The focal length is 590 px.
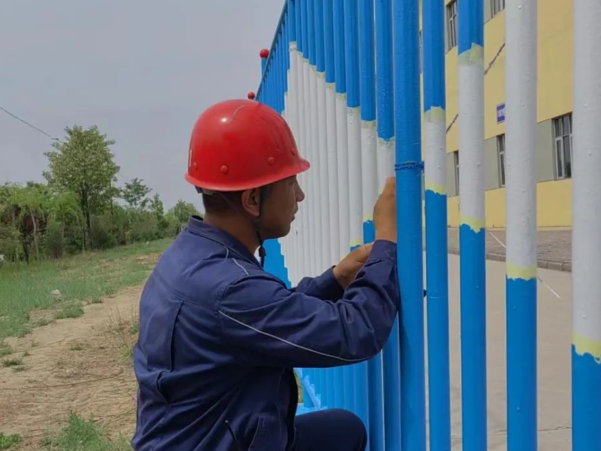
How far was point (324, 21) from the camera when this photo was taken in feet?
7.65

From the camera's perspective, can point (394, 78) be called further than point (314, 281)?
No

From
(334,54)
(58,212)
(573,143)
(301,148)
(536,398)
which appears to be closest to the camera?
(573,143)

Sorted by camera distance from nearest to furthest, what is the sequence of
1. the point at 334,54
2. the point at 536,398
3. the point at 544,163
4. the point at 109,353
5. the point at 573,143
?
1. the point at 573,143
2. the point at 536,398
3. the point at 334,54
4. the point at 109,353
5. the point at 544,163

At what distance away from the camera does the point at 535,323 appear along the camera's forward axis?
3.62 feet

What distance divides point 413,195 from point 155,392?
2.77 feet

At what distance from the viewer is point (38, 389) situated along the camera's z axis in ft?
18.2

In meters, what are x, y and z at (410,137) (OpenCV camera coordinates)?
(0.28, -0.22, 1.50)

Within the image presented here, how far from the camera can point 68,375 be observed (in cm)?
600

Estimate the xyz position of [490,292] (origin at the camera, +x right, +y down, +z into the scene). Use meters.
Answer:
(2.45, 0.86, 7.57)

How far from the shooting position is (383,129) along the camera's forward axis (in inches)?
66.6

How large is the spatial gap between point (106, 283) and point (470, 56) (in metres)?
14.5

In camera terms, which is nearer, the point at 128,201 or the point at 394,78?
the point at 394,78

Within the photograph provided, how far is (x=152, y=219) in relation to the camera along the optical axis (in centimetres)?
4502

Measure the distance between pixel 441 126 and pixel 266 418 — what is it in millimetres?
844

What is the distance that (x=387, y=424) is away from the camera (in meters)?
1.76

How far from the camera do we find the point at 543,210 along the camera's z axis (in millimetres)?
13793

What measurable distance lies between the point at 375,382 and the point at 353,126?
0.86m

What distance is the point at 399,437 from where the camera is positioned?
5.65 ft

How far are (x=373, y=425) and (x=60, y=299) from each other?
36.7 ft

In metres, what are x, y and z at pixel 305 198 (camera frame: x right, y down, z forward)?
(0.03, -0.16, 3.43)

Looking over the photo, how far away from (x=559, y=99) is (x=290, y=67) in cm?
1107

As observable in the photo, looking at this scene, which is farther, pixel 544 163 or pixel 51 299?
pixel 544 163
